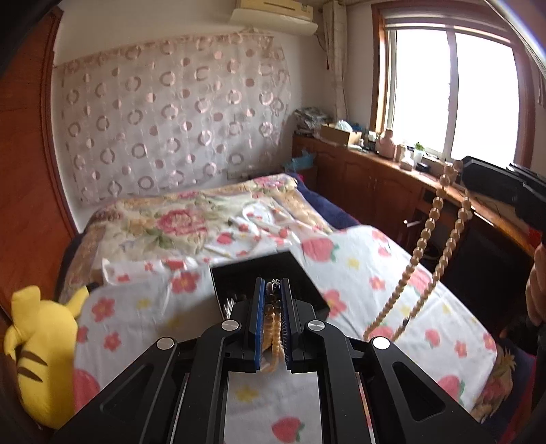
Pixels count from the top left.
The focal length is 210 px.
Q1. Where in the image can you see the bed? If something is missing from the image, reply "skip".
A1. [358, 266]

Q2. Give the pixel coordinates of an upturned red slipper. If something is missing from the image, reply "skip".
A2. skip

Q3. Which is the more faraway one, the cluttered wooden cabinet at [375, 177] or the surface at [233, 226]? If something is missing from the image, reply "skip".
A3. cluttered wooden cabinet at [375, 177]

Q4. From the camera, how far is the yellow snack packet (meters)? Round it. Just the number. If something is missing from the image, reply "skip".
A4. skip

Q5. Find a black jewelry box and give the pixel. If something is missing from the image, reply "skip".
A5. [300, 273]

